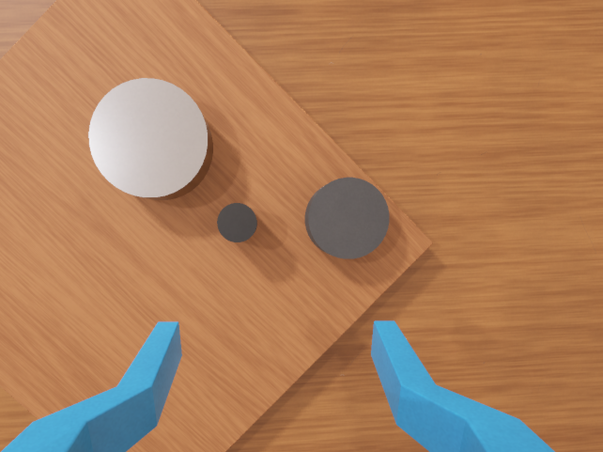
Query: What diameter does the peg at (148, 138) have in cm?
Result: 5 centimeters
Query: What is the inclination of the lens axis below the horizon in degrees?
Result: 85°
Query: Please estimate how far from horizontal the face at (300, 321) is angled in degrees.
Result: 0°
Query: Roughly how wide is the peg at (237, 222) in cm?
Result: 2 centimeters
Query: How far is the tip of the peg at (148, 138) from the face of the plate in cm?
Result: 2 centimeters
